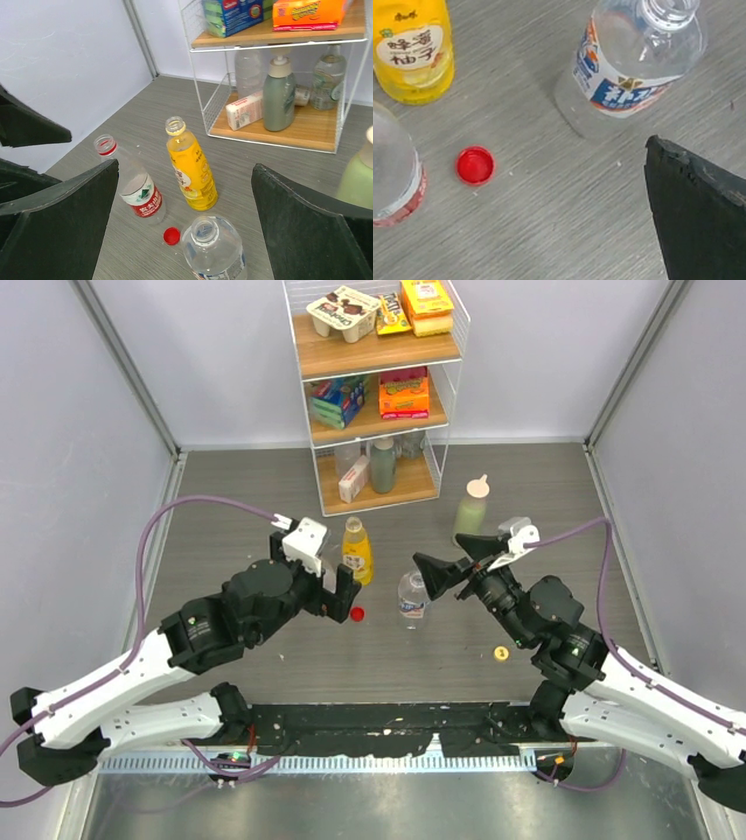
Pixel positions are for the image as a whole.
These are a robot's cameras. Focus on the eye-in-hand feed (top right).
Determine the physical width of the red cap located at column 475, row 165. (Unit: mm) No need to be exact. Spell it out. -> thirty-three millimetres
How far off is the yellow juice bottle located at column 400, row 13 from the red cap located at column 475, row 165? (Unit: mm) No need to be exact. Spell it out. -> one hundred sixty-nine millimetres
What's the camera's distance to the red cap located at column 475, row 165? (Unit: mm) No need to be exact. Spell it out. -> four hundred sixteen millimetres
